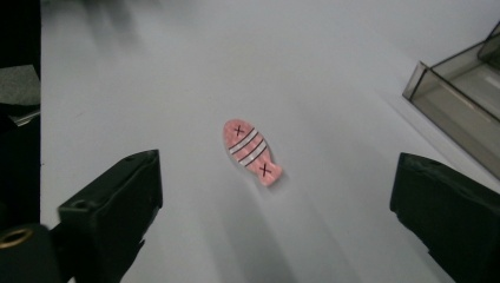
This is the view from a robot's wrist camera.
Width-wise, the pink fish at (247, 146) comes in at 2.2 centimeters.
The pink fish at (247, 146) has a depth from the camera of 17.0 centimeters.
